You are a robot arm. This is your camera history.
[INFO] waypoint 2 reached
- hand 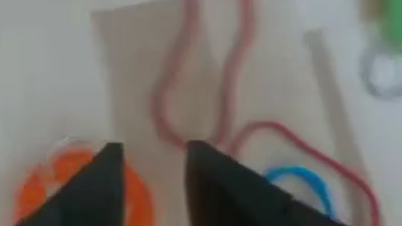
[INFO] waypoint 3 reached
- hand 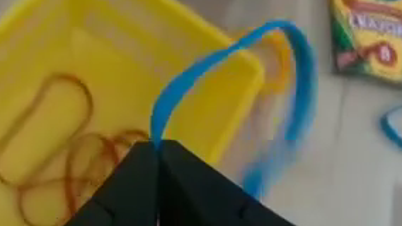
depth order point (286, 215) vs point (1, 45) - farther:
point (286, 215)
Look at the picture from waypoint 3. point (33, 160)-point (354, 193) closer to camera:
point (33, 160)
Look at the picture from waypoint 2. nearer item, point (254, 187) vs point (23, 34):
point (254, 187)
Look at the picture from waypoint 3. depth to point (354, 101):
13 in
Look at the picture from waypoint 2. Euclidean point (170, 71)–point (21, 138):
3 in
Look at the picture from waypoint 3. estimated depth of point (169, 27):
9 in
